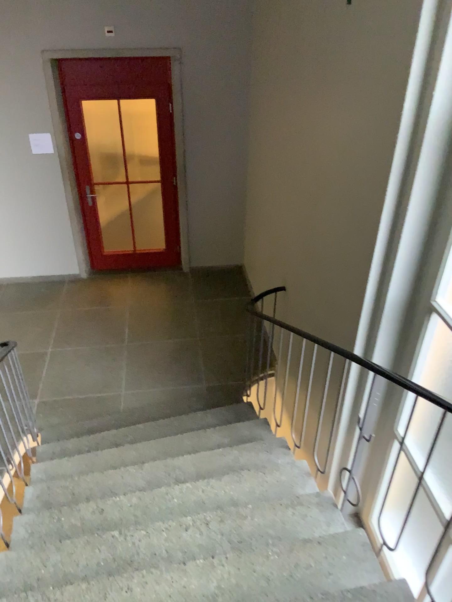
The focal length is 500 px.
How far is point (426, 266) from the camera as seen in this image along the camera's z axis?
2359 mm

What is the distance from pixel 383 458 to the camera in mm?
2908

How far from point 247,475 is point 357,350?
0.98 m

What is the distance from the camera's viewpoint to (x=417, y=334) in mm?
2502

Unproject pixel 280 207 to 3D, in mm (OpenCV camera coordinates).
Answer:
(459, -730, 4172)

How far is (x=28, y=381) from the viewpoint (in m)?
4.37

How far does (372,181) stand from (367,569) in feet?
5.50

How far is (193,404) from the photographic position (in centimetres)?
423

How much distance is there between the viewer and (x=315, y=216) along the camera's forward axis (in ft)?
10.8

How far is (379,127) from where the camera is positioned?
7.31 ft

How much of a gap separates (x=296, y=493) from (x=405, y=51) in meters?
2.15

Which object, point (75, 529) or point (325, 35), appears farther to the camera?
point (325, 35)

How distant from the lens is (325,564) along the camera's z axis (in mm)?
2066

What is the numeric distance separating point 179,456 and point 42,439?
1.19 meters

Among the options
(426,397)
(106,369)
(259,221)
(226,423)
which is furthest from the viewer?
(259,221)

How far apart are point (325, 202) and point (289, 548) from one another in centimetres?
192

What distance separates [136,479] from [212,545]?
0.81 m

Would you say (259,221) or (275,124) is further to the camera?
(259,221)

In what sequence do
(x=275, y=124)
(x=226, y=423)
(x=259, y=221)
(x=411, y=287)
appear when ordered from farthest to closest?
(x=259, y=221) > (x=275, y=124) > (x=226, y=423) > (x=411, y=287)

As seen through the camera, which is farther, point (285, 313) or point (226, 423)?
point (285, 313)

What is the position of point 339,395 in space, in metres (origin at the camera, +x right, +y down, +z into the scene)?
(0.61, 0.54, 2.69)

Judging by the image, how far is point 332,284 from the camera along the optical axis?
120 inches

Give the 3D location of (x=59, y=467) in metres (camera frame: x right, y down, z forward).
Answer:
(-1.07, 1.12, 3.22)
